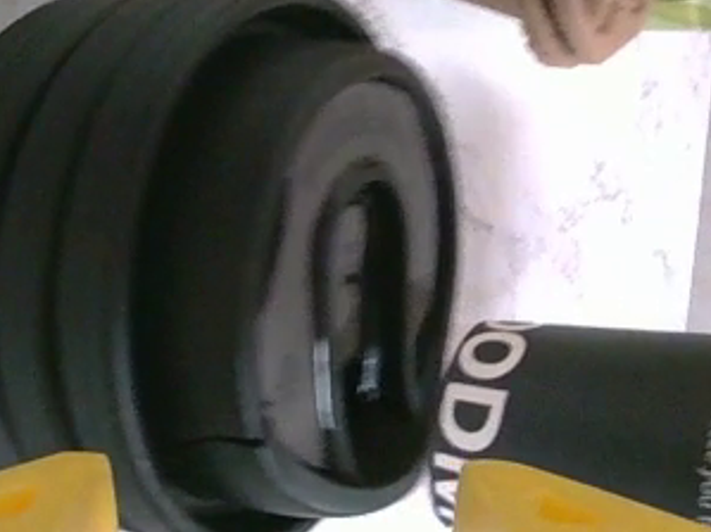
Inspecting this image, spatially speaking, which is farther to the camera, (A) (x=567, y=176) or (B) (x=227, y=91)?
(A) (x=567, y=176)

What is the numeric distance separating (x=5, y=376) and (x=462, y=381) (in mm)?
171

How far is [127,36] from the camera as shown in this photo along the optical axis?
124mm

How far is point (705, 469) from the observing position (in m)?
0.231

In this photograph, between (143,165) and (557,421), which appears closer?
(143,165)

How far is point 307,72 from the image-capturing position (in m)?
0.121

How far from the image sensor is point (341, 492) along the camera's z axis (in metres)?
0.134

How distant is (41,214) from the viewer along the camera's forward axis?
117 millimetres

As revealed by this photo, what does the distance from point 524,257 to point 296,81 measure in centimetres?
25.9

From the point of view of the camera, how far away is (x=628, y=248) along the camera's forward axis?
1.720 ft

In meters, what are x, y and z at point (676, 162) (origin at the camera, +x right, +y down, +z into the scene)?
(0.209, -0.068, 0.624)

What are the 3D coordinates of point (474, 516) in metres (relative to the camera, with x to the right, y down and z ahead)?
(0.011, 0.023, 0.088)

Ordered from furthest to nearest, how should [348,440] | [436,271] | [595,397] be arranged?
[595,397] > [436,271] > [348,440]

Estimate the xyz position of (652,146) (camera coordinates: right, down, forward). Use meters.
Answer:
(0.171, -0.070, 0.551)

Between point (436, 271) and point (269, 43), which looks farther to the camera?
point (436, 271)

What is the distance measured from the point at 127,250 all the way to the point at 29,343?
0.018 m

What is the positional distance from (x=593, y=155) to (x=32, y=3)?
338 millimetres

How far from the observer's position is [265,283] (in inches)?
4.54

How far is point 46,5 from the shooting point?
139mm

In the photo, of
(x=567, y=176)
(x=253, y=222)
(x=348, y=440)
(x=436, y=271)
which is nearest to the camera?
(x=253, y=222)

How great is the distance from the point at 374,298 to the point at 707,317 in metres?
0.693

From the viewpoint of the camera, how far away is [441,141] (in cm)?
15.9

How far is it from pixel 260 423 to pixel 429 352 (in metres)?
0.052
